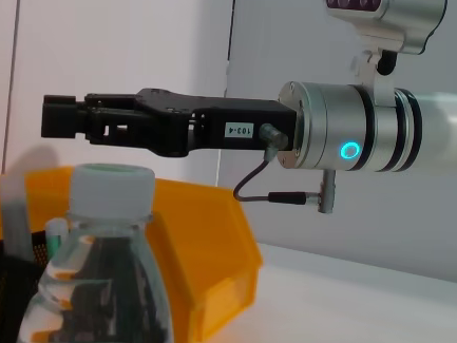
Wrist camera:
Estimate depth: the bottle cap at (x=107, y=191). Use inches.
about 8.9 inches
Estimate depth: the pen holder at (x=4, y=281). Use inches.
about 14.3 inches
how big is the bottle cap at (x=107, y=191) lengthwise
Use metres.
about 0.029 metres
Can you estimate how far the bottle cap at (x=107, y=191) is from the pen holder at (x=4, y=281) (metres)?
about 0.180 metres
